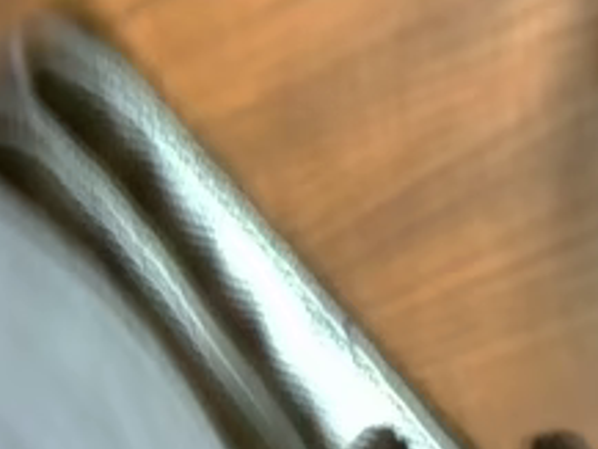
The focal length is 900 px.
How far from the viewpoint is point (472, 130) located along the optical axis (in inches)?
4.97

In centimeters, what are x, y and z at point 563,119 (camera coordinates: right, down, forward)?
(3.6, -1.4, 11.8)

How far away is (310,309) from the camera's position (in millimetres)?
164

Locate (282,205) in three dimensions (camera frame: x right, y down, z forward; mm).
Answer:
(-2, -4, 156)

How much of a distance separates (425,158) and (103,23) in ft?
0.19

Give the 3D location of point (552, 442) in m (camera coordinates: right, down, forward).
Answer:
(0.025, 0.021, 0.085)

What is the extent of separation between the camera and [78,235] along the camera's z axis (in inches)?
7.15

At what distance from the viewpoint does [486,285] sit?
143 mm

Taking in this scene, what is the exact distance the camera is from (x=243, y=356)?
181mm

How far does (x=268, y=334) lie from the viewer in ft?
0.57

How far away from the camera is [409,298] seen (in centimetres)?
15.4

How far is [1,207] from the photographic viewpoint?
0.19 m

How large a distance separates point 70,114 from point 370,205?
0.06 meters

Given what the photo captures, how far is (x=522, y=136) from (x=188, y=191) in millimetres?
63

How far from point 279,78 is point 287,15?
12 millimetres

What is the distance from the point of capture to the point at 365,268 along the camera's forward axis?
0.15 meters
